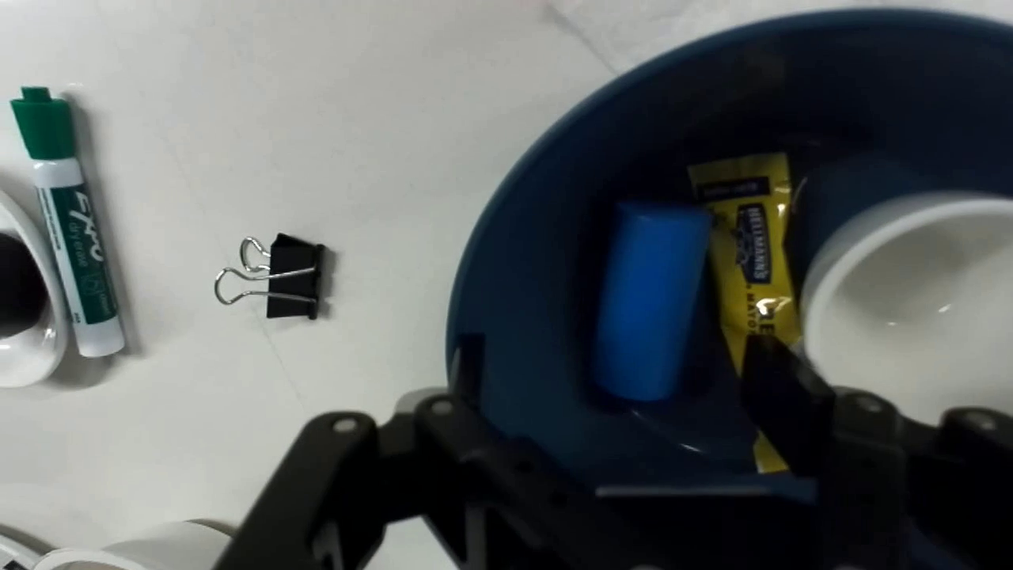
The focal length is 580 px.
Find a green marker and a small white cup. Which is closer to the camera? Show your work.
Green marker: pixel (75, 229), depth ≈ 25.3 cm
Small white cup: pixel (918, 309), depth ≈ 18.3 cm
Depths: 18.3 < 25.3
Closer to the camera: small white cup
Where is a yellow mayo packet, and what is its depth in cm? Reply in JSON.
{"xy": [748, 237], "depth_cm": 17.8}
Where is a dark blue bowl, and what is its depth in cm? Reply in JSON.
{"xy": [525, 316], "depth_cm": 18.4}
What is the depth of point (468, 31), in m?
0.19
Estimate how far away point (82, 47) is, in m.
0.23
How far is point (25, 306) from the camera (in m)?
0.27
